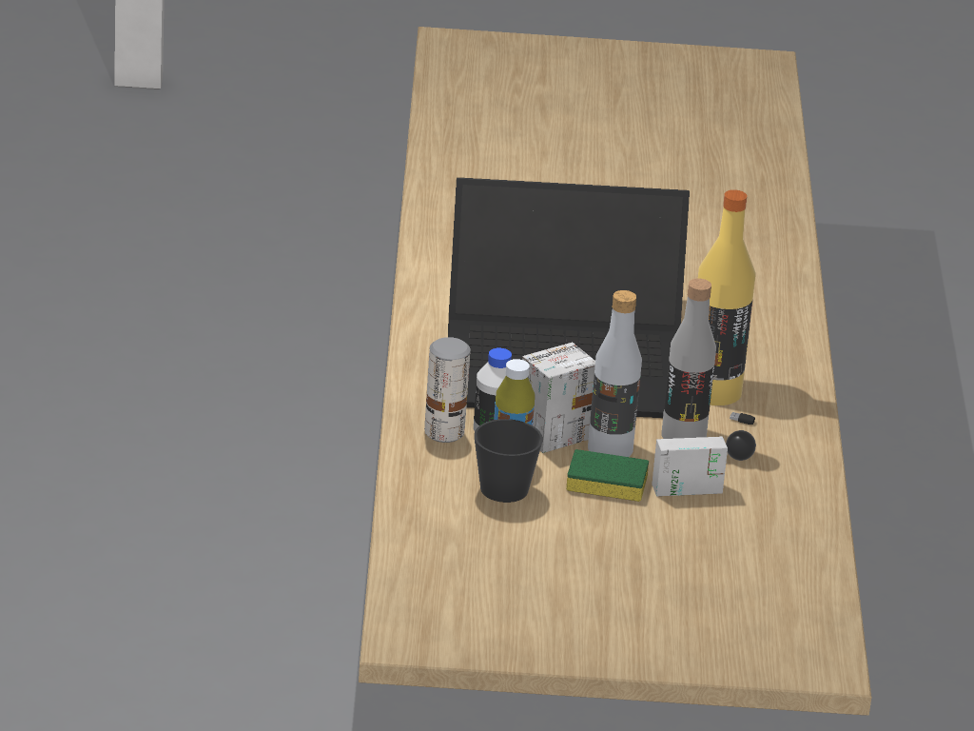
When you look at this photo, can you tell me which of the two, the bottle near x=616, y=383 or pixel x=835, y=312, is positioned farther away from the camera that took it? pixel x=835, y=312
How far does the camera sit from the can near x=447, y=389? 15.2 feet
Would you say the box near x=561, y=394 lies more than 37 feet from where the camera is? nope
